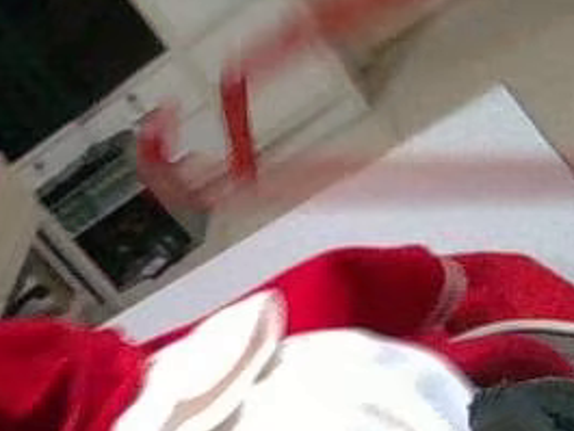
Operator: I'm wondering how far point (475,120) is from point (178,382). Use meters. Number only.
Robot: 0.402
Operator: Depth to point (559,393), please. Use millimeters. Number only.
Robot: 93
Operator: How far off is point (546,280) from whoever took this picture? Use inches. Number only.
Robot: 14.6
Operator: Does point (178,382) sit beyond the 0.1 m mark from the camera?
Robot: yes
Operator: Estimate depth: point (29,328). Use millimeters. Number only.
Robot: 271
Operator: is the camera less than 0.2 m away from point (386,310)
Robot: no
